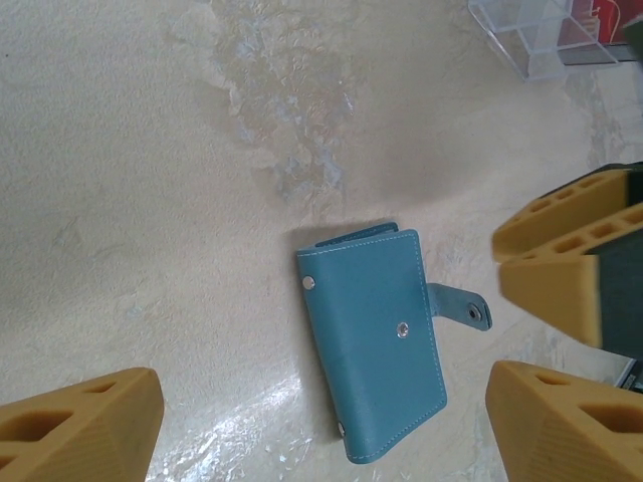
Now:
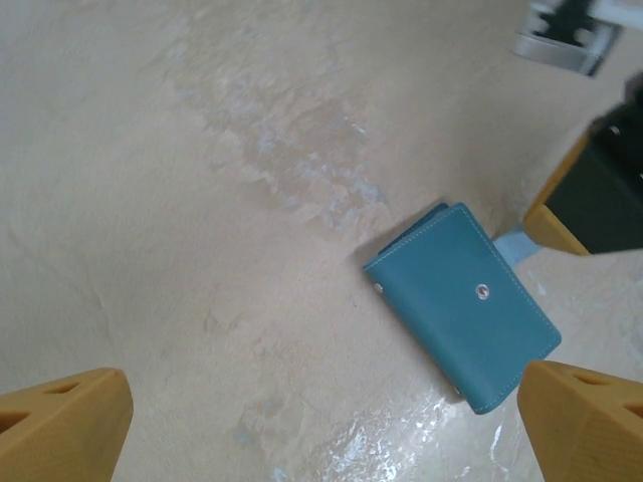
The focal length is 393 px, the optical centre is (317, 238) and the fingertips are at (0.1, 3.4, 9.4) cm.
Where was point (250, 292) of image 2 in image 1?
[147, 221]
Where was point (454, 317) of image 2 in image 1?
[369, 348]
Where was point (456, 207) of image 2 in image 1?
[410, 233]
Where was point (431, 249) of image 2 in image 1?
[374, 265]
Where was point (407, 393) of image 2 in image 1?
[284, 417]
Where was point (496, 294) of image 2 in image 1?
[412, 338]
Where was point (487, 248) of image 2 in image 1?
[420, 288]
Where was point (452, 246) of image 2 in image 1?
[393, 271]
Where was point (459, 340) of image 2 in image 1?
[366, 375]
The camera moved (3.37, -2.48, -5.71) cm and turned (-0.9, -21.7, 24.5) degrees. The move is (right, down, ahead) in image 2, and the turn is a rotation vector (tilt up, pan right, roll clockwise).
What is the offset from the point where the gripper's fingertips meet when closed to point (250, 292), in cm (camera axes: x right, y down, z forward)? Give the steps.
Match in image 1: (147, 221)
Lens distortion: small
Without the rotation = (147, 221) rotated by (0.9, 21.7, -24.5) degrees = (307, 253)
Shift in x = 307 - 250 = 57 px
Pixels from centre = 307 - 317 = -10 px
Depth = (focal length × move right - pixels from centre × move ahead) / shift = (393 × 3.37 - (-10) × (-5.71)) / 57 = (1324.41 - 57.1) / 57 = 1267.31 / 57 = 22.2 cm
Right of the camera = (x - centre x) × depth / focal length = (250 - 317) × 22.2 / 393 = -3.8 cm
Down from the camera = (y - centre y) × depth / focal length = (292 - 238) × 22.2 / 393 = 3.1 cm
From the fingertips = (right, down, depth) - fingertips = (-3.8, 3.1, 22.2) - (0.1, 3.4, 9.4) = (-3.9, -0.3, 12.8) cm
Between the fingers? no
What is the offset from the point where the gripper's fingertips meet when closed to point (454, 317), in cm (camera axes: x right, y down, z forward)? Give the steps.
Match in image 1: (369, 348)
Lens distortion: small
Without the rotation = (369, 348) rotated by (0.9, 21.7, -24.5) degrees = (581, 287)
Shift in x = 581 - 454 = 127 px
Pixels from centre = 581 - 317 = 264 px
Depth = (focal length × move right - pixels from centre × move ahead) / shift = (393 × 3.37 - 264 × (-5.71)) / 127 = (1324.41 - (-1507.44)) / 127 = 2831.85 / 127 = 22.3 cm
Right of the camera = (x - centre x) × depth / focal length = (454 - 317) × 22.3 / 393 = 7.8 cm
Down from the camera = (y - centre y) × depth / focal length = (317 - 238) × 22.3 / 393 = 4.5 cm
From the fingertips = (right, down, depth) - fingertips = (7.8, 4.5, 22.3) - (0.1, 3.4, 9.4) = (7.7, 1.1, 12.9) cm
Between the fingers? no
